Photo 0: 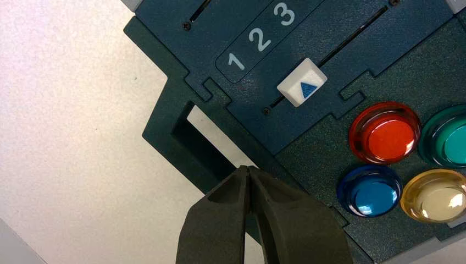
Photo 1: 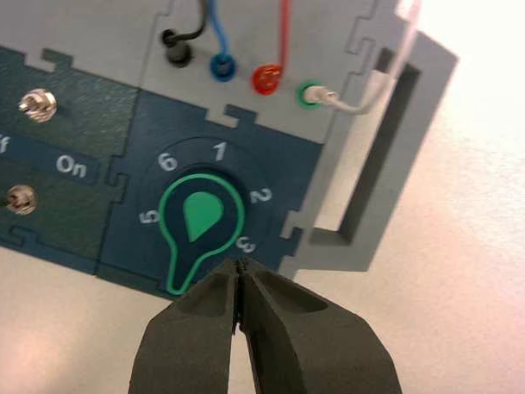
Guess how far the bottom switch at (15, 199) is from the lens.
It's about 8.1 in away.
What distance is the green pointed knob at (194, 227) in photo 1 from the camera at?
I'd estimate 7.1 in.
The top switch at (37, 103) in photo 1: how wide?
Roughly 0.7 in.
